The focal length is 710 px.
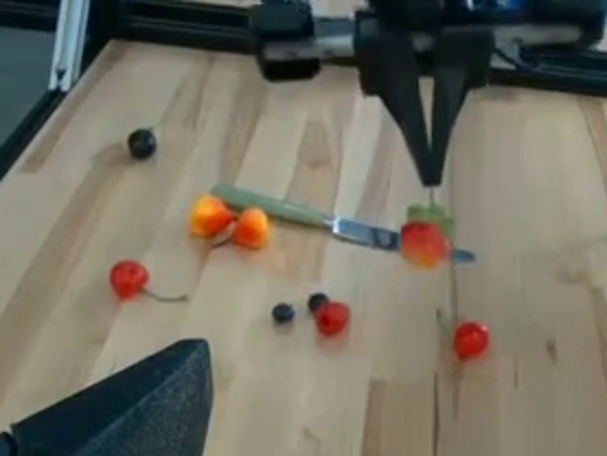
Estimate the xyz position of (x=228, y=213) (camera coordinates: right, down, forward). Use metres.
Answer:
(-0.055, -0.011, 0.563)

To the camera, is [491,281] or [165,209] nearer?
[491,281]

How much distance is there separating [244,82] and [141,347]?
1.139ft

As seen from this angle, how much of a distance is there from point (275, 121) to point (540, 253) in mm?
281

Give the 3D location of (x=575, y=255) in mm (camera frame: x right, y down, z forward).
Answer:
(222, 22, 559)

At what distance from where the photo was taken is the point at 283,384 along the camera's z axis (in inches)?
18.26

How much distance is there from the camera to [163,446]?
9.0cm

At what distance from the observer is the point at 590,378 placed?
465 mm

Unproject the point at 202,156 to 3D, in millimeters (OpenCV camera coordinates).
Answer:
(-85, -62, 646)

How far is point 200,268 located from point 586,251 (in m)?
0.31

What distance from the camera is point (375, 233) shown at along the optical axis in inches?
22.45

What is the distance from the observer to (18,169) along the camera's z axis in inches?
24.66

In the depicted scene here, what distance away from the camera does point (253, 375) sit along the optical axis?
0.47 meters

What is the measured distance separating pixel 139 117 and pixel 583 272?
0.42 m

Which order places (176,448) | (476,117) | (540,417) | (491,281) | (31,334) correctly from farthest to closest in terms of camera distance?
(476,117)
(491,281)
(31,334)
(540,417)
(176,448)

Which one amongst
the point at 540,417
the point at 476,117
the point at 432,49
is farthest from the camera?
the point at 476,117

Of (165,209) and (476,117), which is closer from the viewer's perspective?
(165,209)

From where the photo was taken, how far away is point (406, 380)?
465 mm

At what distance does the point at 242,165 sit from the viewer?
0.64 m

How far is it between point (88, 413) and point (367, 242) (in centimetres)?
48.8

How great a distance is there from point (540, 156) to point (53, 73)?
18.56 inches

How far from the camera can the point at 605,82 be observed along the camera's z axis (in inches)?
29.11

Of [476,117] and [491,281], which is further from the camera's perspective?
[476,117]
